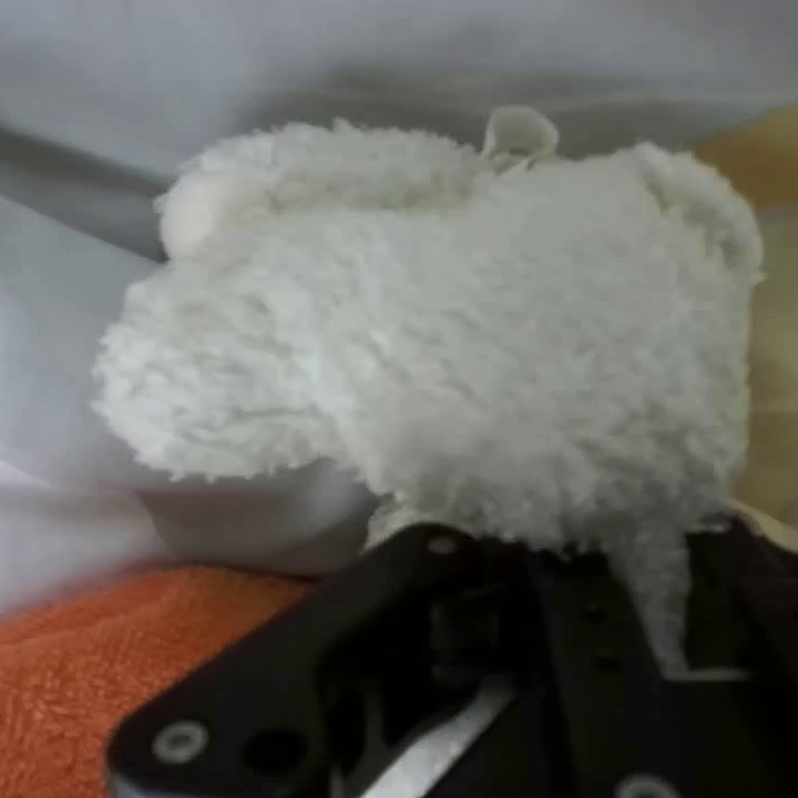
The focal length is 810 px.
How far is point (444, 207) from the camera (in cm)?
13.1
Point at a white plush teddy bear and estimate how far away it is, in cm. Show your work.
Pixel: (437, 314)
Edges: (162, 211), (745, 437)
Span in the image = sqrt((745 - 162)**2 + (437 - 211)**2) = 625 px
Real span ~ 10.2 cm
Distance = focal length * real span / span in the image = 810 * 10.2 / 625 = 13.2 cm
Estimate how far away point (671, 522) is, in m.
0.125
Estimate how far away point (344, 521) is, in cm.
18.1
